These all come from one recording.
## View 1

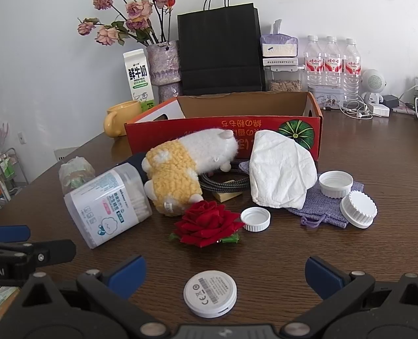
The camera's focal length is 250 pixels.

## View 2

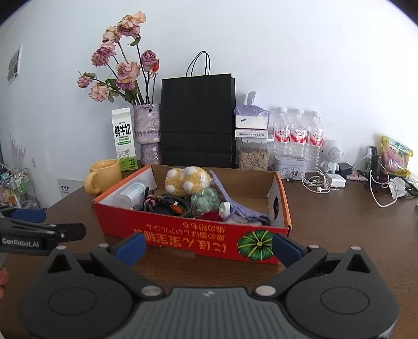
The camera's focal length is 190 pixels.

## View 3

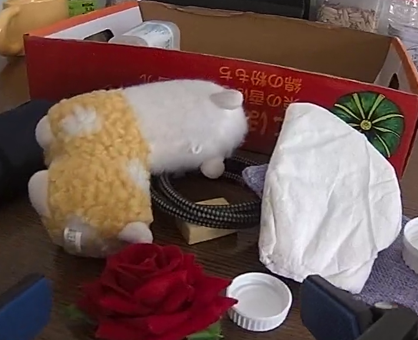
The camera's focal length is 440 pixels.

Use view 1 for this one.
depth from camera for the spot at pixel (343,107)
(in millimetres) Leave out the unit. 582
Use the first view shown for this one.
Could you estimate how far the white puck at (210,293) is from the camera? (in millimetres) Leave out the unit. 164
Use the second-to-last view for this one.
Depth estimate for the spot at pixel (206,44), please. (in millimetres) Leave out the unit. 587
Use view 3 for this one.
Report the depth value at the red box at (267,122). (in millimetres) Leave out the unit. 316
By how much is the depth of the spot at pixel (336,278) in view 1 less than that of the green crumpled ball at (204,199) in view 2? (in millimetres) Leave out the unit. 287
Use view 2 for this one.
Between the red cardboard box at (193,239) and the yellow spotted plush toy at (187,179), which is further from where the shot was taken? yellow spotted plush toy
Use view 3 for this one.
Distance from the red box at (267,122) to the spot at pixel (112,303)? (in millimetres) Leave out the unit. 197
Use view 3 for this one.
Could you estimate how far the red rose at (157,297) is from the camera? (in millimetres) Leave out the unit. 156
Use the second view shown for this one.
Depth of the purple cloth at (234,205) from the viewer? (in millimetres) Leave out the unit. 326
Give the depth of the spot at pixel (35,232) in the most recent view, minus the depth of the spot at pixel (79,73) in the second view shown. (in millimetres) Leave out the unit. -499
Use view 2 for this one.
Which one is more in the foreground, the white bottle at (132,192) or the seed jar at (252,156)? white bottle
